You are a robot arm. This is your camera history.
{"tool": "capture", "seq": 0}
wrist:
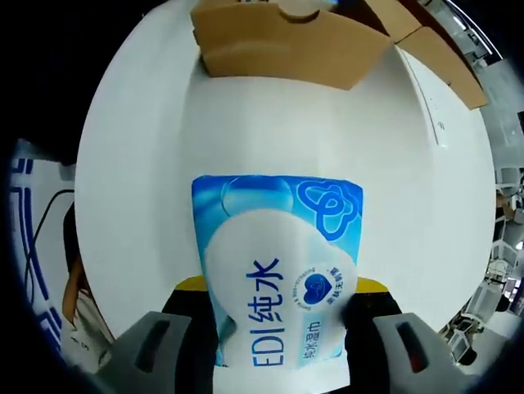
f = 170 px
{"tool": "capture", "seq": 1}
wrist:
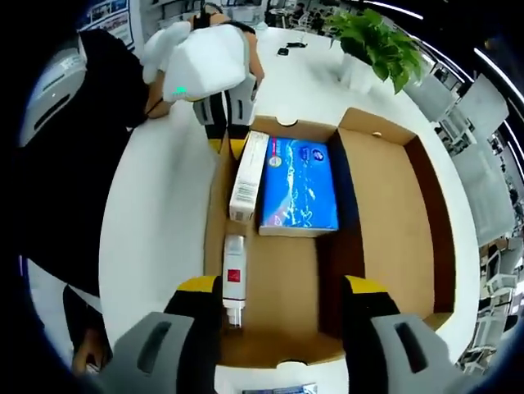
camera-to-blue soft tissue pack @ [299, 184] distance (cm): 21.7
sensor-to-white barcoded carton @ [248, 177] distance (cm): 20.4
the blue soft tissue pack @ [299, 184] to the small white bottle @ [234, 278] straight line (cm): 14.0
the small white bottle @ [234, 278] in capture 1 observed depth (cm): 18.5
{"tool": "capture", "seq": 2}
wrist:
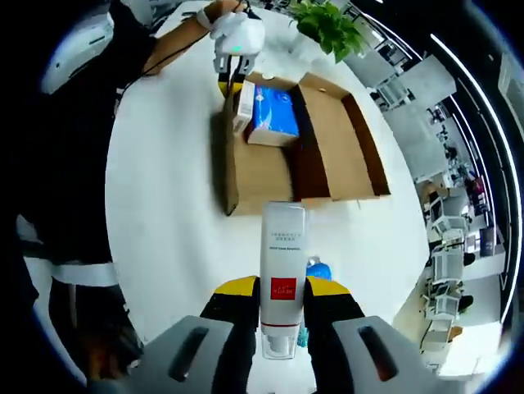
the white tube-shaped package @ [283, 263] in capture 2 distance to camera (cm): 9.5
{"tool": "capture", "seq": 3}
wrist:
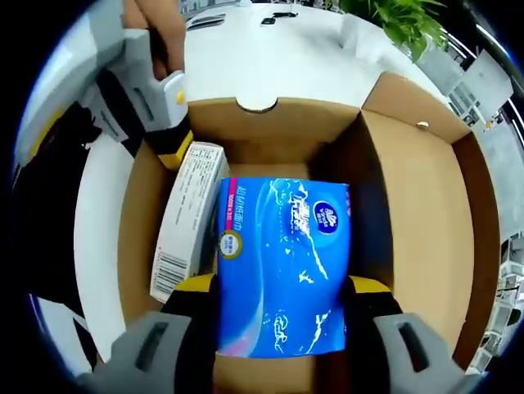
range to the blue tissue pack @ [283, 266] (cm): 10.0
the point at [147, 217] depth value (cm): 10.0
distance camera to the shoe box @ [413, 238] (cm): 8.0
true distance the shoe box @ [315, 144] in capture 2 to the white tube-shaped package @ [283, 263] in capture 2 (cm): 26.5
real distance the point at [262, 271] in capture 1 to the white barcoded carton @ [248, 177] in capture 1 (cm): 12.8
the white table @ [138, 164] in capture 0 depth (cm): 13.9
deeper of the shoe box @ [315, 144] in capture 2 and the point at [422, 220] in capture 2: point at [422, 220] in capture 2
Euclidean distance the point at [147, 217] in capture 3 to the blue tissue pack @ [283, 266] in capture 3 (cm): 10.1
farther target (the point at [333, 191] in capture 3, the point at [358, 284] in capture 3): point at [333, 191] in capture 3
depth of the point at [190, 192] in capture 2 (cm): 27.2
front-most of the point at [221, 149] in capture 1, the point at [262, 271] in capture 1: point at [221, 149] in capture 1
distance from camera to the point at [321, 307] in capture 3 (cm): 9.4
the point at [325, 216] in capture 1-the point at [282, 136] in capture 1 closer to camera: point at [325, 216] in capture 1
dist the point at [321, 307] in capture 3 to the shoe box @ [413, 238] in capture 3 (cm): 7.4
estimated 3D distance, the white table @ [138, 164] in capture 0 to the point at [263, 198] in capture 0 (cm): 16.1
